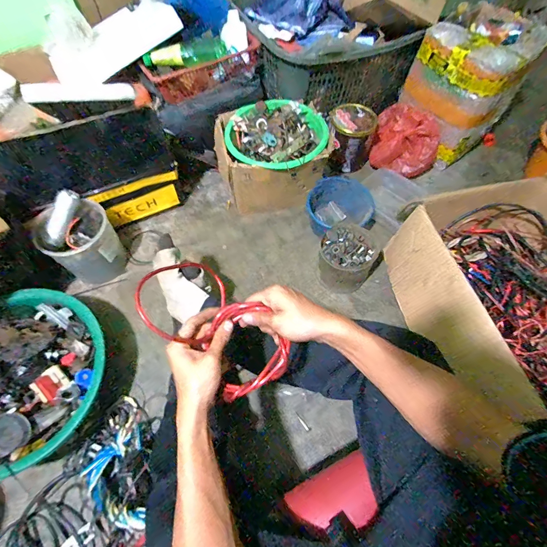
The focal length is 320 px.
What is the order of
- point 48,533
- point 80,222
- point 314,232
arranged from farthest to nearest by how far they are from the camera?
point 314,232, point 80,222, point 48,533

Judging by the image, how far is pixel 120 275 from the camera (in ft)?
2.985

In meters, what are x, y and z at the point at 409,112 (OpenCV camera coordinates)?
(0.412, -0.489, 0.984)

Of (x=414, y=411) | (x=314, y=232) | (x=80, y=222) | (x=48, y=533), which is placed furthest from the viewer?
(x=314, y=232)

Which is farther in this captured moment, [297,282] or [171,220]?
[171,220]

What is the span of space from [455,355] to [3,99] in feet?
3.953

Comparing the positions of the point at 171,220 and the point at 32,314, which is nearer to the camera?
the point at 32,314

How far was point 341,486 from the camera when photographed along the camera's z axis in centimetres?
65.4

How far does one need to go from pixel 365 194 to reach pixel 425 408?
2.177ft

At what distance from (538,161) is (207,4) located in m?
1.053

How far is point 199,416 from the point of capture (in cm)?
40.1

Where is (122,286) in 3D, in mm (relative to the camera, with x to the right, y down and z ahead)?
(-416, 37, 895)

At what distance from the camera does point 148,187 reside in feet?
3.047

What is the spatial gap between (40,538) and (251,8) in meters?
1.424

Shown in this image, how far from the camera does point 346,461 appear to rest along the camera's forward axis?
685 millimetres

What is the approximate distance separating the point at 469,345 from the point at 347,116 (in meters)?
0.752

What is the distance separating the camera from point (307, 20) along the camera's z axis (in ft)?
3.273

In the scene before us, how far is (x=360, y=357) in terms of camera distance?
0.411 metres

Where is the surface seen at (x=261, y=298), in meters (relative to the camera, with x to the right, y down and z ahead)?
(-0.016, 0.034, 0.438)

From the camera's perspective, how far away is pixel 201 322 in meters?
0.453

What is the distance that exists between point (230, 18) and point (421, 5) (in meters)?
0.514

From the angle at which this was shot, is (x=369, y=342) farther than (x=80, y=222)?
No

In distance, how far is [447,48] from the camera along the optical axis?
901 millimetres
